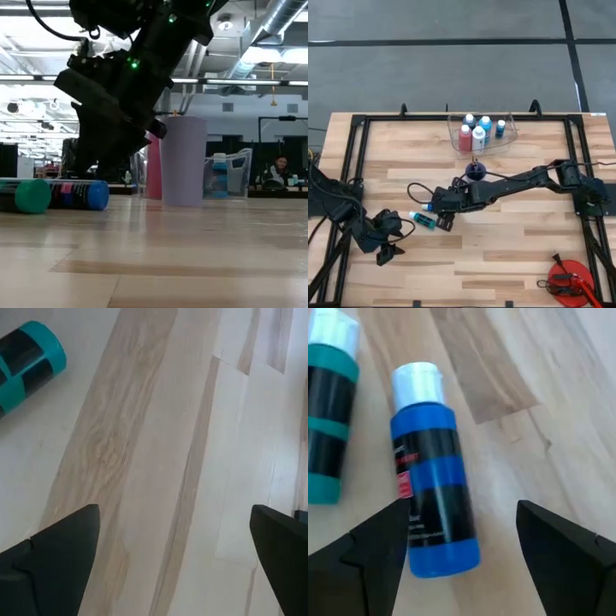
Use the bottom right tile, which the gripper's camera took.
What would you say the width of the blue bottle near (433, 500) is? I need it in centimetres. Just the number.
3.1
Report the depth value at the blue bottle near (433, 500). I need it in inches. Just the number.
4.7
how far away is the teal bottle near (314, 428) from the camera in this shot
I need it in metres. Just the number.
0.126
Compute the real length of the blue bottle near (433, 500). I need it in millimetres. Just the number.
99
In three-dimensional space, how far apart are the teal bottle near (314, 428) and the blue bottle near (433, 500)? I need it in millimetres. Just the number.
63
